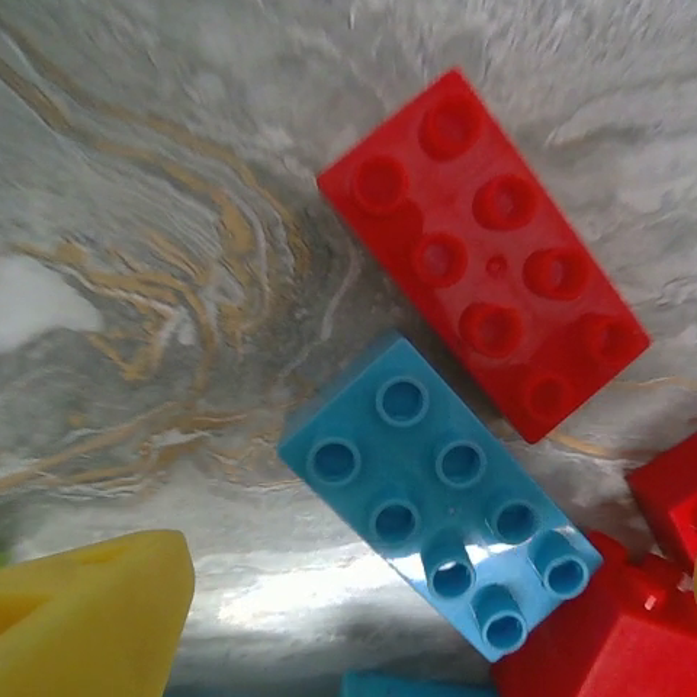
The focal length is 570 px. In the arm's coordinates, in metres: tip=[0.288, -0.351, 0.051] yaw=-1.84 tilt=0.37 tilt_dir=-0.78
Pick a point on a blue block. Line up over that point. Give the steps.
Blue block: pixel (386, 446)
Going straight down, the gripper lands at: (427, 524)
Error right in the picture ≈ -0.007 m
Error up in the picture ≈ 0.016 m
Picture right, in the arm's axes = (cos(yaw), sin(yaw)) = (cos(-1.84), sin(-1.84)) = (-0.266, -0.964)
Picture up, in the arm's axes = (-sin(yaw), cos(yaw)) = (0.964, -0.266)
Move = error right × picture right + error up × picture up = -0.007 × (-0.266, -0.964) + 0.016 × (0.964, -0.266) = (0.017, 0.002) m
New position = tip + move = (0.288, -0.351) + (0.017, 0.002) = (0.305, -0.349) m
Length of the move = √(0.017² + 0.002²) = 0.017 m
Lined up to begin with (within 0.02 m)? 0.017 < 0.02, so yes
